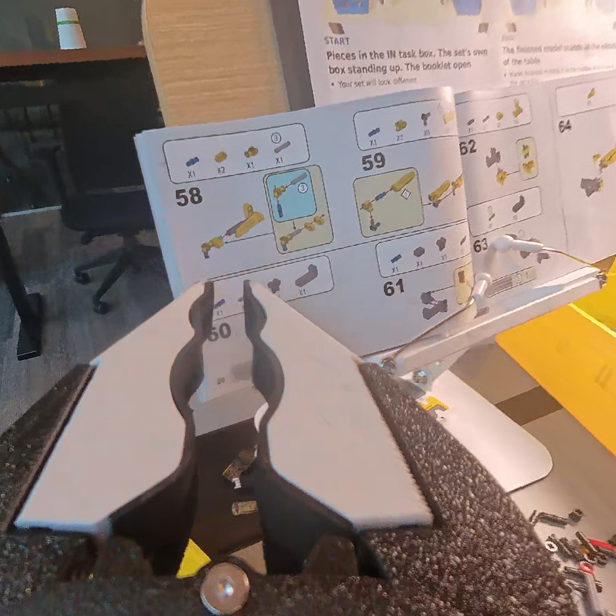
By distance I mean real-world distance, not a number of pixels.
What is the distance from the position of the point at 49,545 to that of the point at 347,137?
206 millimetres

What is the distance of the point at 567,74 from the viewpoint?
32.0 cm

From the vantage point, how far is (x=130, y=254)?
191.7 cm

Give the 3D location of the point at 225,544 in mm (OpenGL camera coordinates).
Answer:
(-64, -179, -295)

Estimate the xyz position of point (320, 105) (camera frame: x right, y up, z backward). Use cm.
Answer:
(0.3, 10.1, -21.6)

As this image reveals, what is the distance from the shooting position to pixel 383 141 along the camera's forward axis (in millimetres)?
220

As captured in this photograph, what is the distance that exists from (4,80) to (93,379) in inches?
60.89

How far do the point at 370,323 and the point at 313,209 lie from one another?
66mm

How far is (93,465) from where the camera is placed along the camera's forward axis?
6.5cm

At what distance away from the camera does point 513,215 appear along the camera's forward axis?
29.5cm

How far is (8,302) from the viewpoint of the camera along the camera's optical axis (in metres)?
1.847

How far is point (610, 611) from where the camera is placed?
0.948 ft

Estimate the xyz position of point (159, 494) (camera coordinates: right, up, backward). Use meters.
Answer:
(-0.025, -0.031, -0.063)

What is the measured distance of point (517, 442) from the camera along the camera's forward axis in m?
0.402

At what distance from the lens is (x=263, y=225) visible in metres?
0.198
